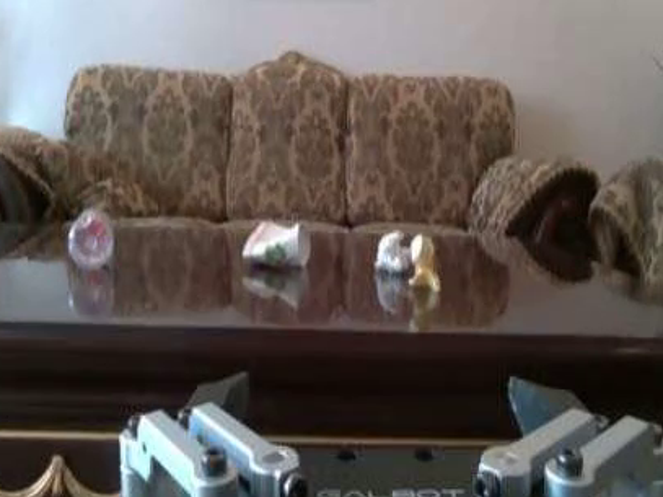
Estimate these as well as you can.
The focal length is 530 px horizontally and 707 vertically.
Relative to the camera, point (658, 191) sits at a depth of 4.8 feet.
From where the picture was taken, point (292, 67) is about 7.9 feet away.
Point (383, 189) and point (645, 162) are 3.4 feet apart.
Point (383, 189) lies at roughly 7.5 feet from the camera.
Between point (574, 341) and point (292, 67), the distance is 6.6 feet.
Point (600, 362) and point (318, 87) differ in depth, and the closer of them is point (600, 362).
